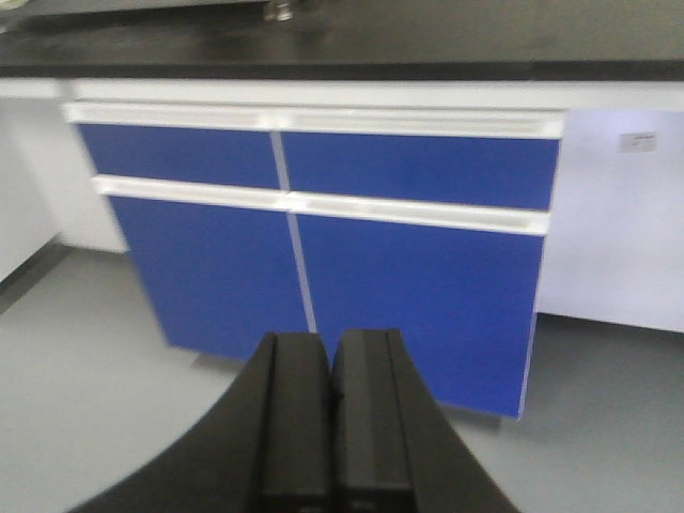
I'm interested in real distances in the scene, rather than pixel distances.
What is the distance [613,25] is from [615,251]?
58.2cm

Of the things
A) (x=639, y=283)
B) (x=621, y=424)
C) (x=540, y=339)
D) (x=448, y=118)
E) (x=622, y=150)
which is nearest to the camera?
(x=448, y=118)

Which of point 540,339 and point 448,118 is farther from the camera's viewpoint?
point 540,339

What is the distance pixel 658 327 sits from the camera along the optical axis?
1166mm

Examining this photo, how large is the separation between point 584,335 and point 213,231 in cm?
87.3

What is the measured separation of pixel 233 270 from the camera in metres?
1.005

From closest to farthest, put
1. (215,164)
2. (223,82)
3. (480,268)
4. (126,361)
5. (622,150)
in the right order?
(223,82), (480,268), (215,164), (622,150), (126,361)

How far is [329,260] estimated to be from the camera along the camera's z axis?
0.901m

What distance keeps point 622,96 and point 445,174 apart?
0.752ft

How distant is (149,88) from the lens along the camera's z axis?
80.2cm

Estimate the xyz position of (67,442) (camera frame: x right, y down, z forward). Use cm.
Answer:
(-58.3, 46.0, 117.7)

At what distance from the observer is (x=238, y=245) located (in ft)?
3.140

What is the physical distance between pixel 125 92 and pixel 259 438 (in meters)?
0.849

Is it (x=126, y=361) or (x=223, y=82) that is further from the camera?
(x=126, y=361)

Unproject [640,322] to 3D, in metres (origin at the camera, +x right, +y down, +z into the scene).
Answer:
(0.684, 0.191, 1.173)

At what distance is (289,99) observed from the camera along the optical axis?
73.2 centimetres

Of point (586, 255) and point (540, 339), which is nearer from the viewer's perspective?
point (586, 255)

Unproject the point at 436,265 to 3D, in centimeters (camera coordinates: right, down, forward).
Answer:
(16.6, 4.8, 82.8)

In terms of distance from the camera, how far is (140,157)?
0.912 meters

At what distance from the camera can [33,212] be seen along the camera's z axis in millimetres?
1634

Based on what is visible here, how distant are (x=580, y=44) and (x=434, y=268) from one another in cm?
37.5

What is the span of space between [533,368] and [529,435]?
0.172 meters

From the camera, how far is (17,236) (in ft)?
5.240
